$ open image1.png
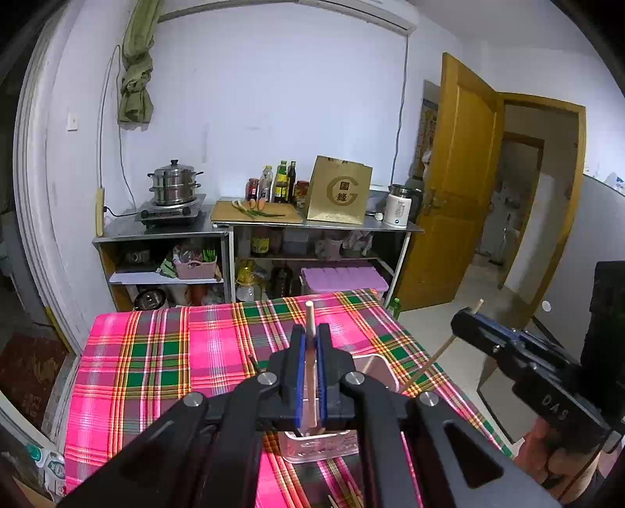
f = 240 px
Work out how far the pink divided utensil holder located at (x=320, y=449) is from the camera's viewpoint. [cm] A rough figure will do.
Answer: The camera is 26 centimetres from the pink divided utensil holder located at (x=320, y=449).
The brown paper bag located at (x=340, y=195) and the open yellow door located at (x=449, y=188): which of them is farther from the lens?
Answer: The open yellow door, I'd say.
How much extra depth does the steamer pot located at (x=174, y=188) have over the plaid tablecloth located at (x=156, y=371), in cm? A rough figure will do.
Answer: 64 centimetres behind.
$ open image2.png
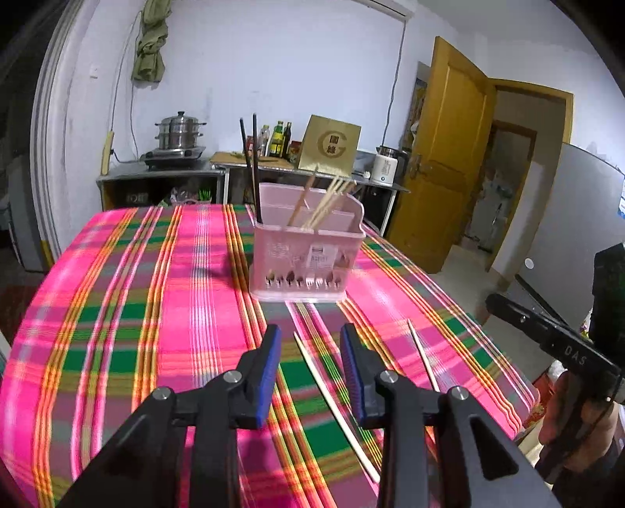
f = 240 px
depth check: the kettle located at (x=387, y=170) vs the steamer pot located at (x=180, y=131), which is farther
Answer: The kettle, it's more distant.
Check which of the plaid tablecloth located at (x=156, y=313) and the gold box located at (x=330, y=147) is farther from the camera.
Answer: The gold box sits farther back.
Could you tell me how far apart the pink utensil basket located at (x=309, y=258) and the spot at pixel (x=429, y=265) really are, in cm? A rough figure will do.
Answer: Roughly 203 centimetres in a straight line.
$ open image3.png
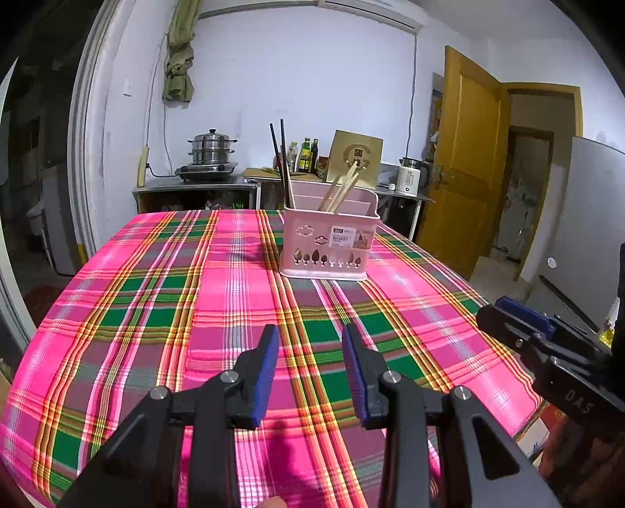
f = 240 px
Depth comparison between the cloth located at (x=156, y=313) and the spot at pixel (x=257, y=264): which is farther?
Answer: The spot at pixel (x=257, y=264) is more distant.
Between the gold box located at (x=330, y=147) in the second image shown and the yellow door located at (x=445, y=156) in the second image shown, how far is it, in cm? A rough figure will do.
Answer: That's roughly 94 centimetres.
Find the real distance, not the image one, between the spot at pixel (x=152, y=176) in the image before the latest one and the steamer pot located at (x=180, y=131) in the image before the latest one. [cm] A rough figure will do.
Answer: Just about 29 centimetres.
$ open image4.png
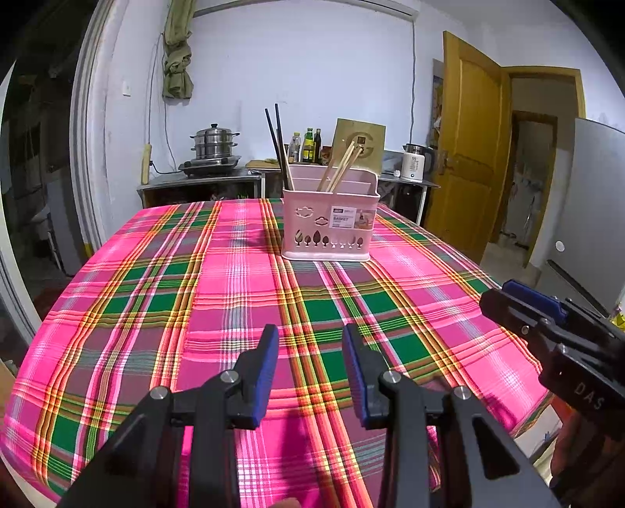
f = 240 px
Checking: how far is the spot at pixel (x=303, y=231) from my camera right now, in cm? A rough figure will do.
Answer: 36 centimetres.
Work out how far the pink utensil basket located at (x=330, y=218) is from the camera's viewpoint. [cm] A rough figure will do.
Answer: About 35 centimetres from the camera.
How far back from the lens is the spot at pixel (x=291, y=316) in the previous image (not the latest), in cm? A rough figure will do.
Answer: Looks like 29 centimetres.
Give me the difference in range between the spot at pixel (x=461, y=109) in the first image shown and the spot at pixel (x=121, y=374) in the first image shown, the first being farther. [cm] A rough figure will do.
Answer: About 74 centimetres.
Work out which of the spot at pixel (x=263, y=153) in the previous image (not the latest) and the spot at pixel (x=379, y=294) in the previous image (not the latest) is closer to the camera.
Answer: Closer: the spot at pixel (x=379, y=294) in the previous image (not the latest)
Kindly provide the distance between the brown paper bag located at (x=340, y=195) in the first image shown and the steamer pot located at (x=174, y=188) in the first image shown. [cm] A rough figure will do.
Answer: Roughly 82 centimetres.
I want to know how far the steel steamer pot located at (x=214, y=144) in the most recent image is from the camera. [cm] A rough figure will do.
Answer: I'd estimate 118 centimetres.
